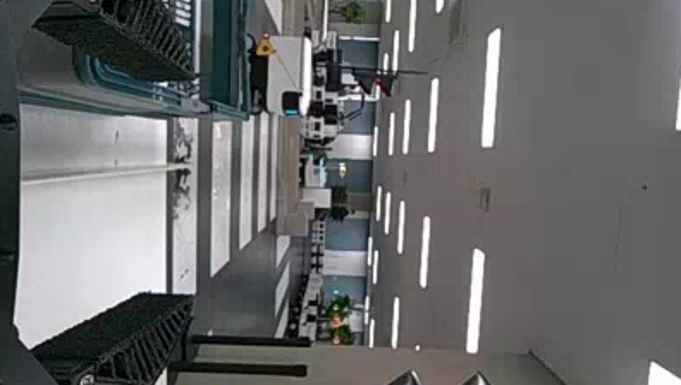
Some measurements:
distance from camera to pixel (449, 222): 5.40 metres.
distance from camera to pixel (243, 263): 4.27 metres.
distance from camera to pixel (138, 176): 0.51 metres.
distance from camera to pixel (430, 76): 6.70 metres.
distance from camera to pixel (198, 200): 2.78 metres.
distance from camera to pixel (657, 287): 1.95 metres.
